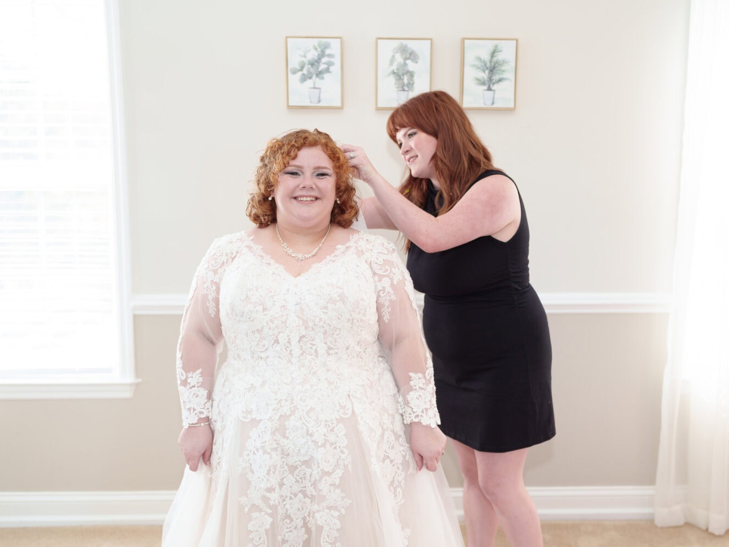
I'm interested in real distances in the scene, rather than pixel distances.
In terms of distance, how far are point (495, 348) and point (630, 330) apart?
1.04 metres

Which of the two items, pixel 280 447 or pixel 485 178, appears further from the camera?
pixel 485 178

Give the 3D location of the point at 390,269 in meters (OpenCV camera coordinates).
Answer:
(0.07, -0.01, 1.55)

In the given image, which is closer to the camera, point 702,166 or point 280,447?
point 280,447

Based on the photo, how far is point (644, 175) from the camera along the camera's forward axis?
7.97ft

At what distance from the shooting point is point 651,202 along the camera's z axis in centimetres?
244

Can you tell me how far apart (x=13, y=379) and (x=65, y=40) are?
1.48m

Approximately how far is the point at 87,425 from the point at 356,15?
83.0 inches

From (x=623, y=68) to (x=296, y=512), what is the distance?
2.15 metres

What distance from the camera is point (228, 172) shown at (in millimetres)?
2424

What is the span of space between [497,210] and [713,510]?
1.76 m

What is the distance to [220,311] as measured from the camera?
152 centimetres

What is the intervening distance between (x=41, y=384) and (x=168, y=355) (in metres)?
0.55

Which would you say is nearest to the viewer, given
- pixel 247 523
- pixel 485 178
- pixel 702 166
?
pixel 247 523

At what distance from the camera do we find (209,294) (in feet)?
5.02

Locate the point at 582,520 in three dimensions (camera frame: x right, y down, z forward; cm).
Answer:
(99, 112, 257)

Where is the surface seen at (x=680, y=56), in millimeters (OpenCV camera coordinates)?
(1322, -911, 2372)

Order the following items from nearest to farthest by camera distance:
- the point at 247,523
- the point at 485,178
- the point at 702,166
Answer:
1. the point at 247,523
2. the point at 485,178
3. the point at 702,166

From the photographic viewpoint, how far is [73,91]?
244cm

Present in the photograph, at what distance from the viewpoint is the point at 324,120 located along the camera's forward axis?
7.86 feet

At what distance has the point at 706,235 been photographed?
2322mm

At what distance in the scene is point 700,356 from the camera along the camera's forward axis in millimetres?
2390
